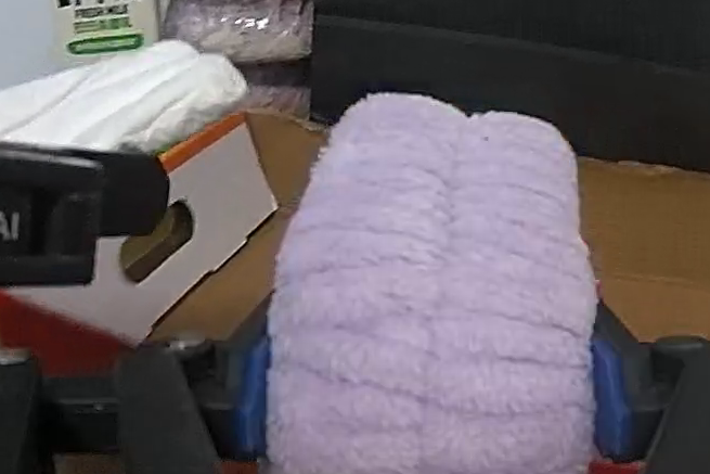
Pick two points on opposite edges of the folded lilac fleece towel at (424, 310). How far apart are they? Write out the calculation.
Physical span ≈ 4.6 cm
Endpoints: (269, 308), (595, 313)
Apparent span = √((595 − 269)² + (313 − 308)²) = 326 px
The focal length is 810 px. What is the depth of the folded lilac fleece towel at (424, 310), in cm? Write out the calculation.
Depth = focal length × physical span / apparent span = 810 × 4.6 / 326 = 11.4 cm
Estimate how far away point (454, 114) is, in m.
0.143
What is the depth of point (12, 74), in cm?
76.3
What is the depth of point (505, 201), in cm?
12.4
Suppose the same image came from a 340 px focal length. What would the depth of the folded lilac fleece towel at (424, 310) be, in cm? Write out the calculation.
Depth = focal length × physical span / apparent span = 340 × 4.6 / 326 = 4.8 cm
